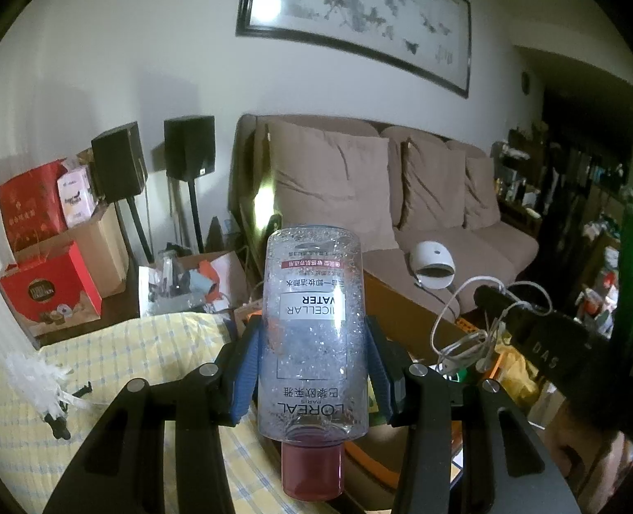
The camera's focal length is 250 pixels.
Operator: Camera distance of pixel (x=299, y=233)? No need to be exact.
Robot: 12 centimetres
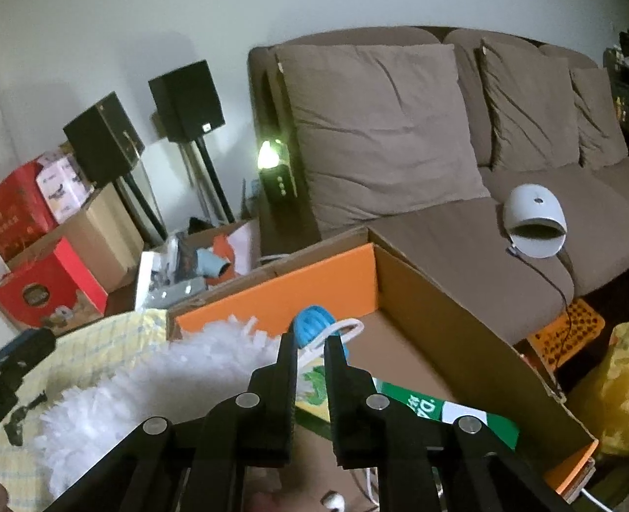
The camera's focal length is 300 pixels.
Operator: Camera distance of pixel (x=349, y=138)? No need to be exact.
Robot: 71 centimetres
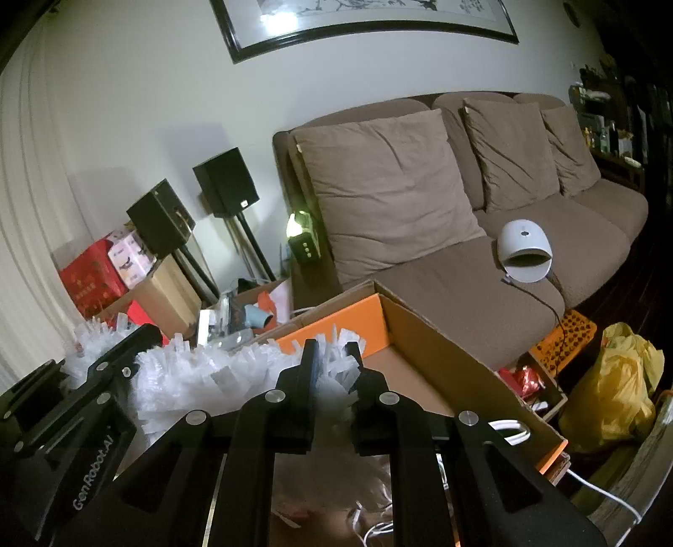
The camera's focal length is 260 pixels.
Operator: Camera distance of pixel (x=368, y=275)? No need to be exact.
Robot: 77 centimetres
